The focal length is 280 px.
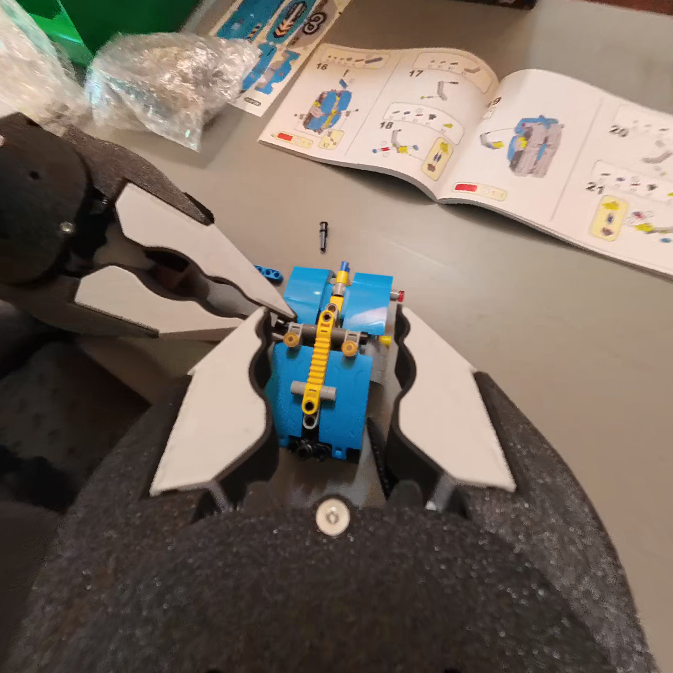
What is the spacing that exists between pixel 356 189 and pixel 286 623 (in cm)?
26.9

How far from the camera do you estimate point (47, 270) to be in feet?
0.432

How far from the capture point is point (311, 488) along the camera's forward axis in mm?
195

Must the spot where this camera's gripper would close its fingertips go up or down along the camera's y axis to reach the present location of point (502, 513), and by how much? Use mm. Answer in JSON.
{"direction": "down", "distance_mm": 50}

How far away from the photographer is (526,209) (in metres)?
0.208

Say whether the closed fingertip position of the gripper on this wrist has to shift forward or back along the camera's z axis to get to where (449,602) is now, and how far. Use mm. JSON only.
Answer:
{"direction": "back", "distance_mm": 110}

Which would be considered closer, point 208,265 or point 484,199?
point 208,265

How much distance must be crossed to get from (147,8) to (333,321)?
41.7 centimetres

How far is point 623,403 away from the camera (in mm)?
180

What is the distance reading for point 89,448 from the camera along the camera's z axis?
20.3cm

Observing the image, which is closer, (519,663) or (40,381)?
(519,663)

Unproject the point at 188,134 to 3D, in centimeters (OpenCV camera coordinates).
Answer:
(-13.6, -18.6, 25.9)

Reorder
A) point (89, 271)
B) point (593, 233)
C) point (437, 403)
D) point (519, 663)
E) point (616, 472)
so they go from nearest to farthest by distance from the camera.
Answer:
point (519, 663)
point (437, 403)
point (89, 271)
point (616, 472)
point (593, 233)

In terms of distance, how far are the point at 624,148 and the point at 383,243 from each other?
19.1 cm

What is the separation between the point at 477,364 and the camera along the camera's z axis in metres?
0.199

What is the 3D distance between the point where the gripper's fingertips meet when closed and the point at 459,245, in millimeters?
132

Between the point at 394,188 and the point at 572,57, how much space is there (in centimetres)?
19.3

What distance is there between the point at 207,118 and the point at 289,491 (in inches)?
13.66

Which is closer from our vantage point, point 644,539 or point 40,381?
point 644,539

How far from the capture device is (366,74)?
0.265 m

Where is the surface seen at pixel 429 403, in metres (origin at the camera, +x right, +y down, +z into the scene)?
(0.026, 0.019, 0.080)

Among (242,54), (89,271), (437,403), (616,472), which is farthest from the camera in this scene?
(242,54)

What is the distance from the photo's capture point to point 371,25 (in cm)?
28.7

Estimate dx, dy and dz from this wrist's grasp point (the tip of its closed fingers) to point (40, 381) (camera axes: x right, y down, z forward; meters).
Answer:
(-0.232, 0.051, 0.070)

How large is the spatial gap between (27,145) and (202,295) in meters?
0.129

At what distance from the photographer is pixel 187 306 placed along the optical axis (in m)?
0.145

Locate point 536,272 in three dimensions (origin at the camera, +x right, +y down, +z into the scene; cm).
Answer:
(14.7, -4.7, 20.7)
